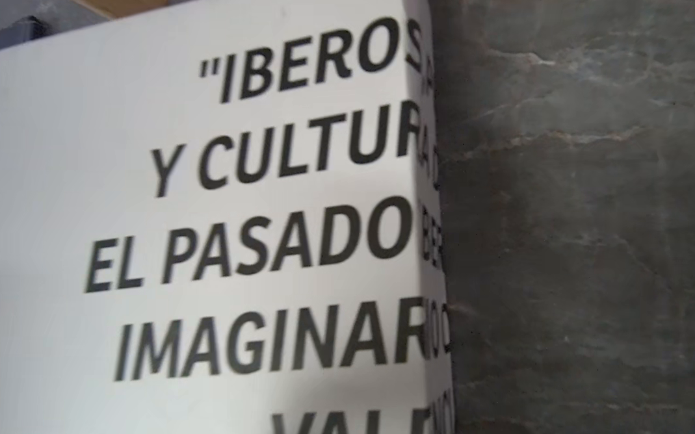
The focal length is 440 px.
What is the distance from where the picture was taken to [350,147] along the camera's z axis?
0.123 metres

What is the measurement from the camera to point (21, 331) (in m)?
0.149

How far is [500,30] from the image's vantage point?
0.148 meters

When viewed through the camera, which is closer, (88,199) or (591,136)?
(591,136)

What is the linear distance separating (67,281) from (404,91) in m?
0.116

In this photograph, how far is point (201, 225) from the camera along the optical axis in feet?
0.439

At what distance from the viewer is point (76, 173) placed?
0.155 metres

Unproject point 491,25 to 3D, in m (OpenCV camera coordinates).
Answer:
(0.050, -0.061, 0.150)

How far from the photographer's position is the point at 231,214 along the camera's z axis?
0.131 m

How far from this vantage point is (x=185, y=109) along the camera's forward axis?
0.146 meters

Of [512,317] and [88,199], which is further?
[88,199]

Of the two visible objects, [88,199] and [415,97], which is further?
[88,199]

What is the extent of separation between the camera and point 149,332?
0.431 feet

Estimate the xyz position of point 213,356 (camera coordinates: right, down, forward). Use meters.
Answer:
(-0.036, 0.036, 0.122)

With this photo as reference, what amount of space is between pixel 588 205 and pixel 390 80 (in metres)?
0.067

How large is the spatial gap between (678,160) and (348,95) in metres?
0.092

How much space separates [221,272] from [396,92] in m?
0.068

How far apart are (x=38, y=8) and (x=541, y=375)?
1.422 ft

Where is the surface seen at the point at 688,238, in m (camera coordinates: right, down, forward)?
(0.091, 0.005, 0.106)

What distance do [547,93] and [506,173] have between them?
2.6 centimetres

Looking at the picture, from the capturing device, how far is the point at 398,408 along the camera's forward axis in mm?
102
